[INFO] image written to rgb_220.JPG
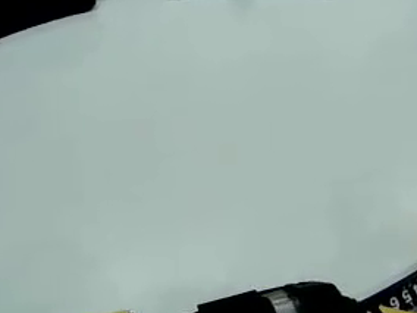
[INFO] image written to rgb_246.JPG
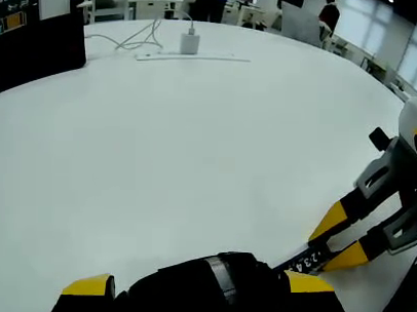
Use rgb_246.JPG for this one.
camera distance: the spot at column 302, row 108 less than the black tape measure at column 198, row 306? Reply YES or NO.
NO
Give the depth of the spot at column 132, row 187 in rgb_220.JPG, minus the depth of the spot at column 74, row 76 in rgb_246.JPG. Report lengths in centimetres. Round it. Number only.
-15
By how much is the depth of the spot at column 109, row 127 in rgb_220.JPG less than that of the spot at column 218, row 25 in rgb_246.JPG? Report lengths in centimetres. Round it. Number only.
72
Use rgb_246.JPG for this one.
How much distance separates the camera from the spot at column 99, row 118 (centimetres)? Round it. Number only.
27
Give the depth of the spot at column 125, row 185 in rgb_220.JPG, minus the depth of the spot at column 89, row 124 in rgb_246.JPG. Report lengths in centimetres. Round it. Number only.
-5
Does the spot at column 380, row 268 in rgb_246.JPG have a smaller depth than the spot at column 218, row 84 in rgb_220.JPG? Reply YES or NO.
YES
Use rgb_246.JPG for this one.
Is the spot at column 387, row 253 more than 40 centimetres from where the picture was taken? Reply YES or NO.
NO
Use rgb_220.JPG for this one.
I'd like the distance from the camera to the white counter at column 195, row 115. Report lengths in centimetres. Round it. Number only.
26
